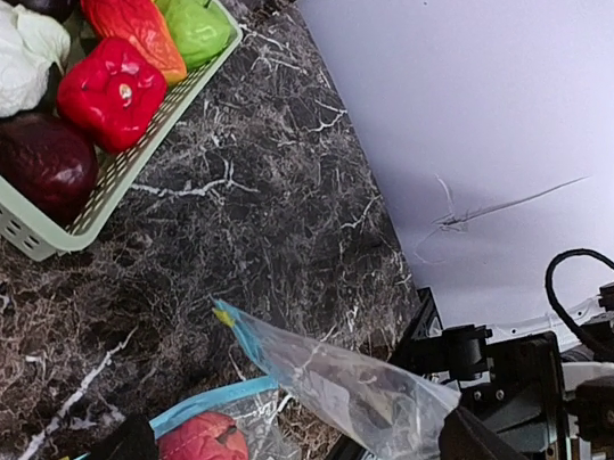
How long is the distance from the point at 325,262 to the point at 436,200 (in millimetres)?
367

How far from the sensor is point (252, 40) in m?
0.53

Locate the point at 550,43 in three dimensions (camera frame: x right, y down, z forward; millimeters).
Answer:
(456, -343, 572)

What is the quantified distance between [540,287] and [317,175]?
1.719ft

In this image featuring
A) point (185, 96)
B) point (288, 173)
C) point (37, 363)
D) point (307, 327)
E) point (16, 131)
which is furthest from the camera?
point (288, 173)

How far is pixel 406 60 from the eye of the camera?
72.1 centimetres

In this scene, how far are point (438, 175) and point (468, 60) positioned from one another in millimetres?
240

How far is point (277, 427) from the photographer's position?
343 millimetres

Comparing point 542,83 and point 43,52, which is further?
point 542,83

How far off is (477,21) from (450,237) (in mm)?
440

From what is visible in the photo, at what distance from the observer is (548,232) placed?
670 millimetres

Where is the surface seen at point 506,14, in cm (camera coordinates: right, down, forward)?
(38.1, -40.5, 59.6)

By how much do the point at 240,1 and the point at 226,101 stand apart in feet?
0.74

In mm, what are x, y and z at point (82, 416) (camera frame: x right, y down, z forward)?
(-151, 127, 214)

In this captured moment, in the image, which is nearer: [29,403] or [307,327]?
[29,403]

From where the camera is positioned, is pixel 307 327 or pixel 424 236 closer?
pixel 307 327

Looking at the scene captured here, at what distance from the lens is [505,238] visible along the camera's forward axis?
71.8cm

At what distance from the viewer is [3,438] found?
165 mm

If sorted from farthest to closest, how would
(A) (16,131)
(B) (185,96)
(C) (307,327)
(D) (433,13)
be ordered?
(D) (433,13) → (C) (307,327) → (B) (185,96) → (A) (16,131)

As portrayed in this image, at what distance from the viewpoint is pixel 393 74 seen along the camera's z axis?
2.431ft

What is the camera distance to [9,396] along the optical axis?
17.8 cm

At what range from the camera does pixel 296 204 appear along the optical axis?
498 mm

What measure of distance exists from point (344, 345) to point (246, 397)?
21.0 cm
